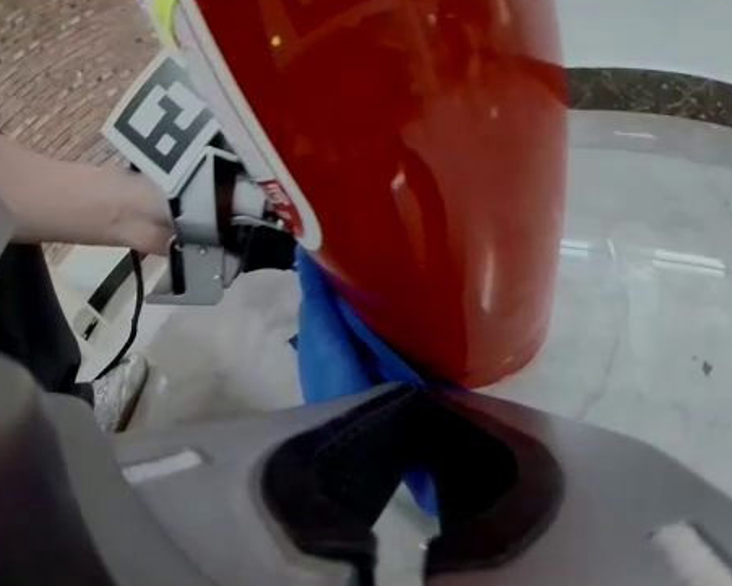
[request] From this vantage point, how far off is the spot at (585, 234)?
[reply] Approx. 15.3 centimeters.
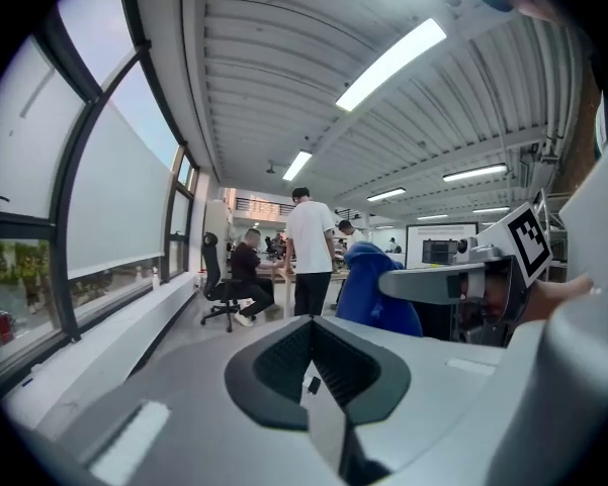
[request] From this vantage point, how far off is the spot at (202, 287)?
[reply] Approx. 245.5 centimeters.
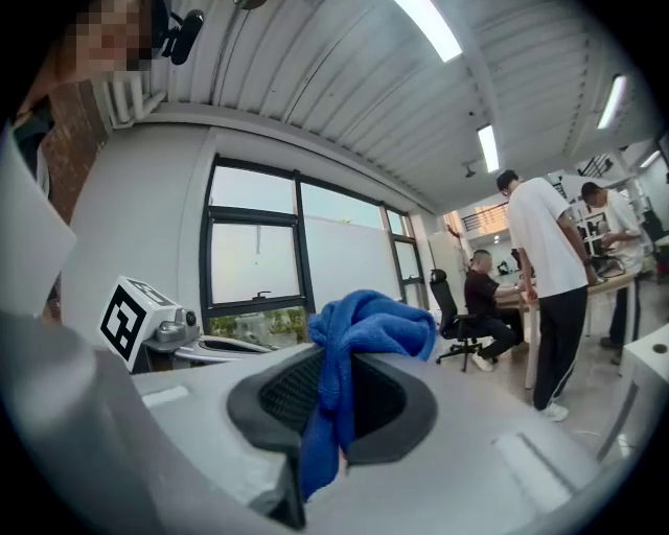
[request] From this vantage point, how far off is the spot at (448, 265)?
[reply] Approx. 265.1 centimeters.
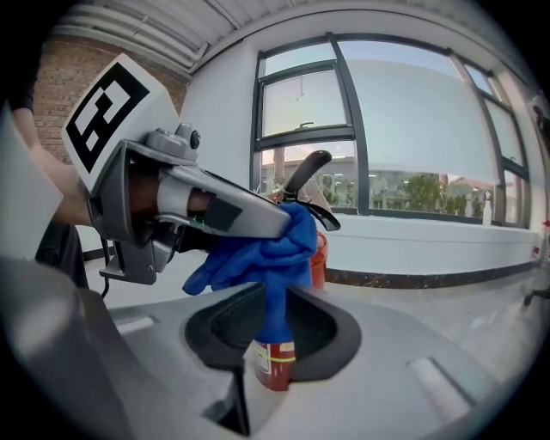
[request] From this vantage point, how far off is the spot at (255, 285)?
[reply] Approx. 8.0 centimeters.
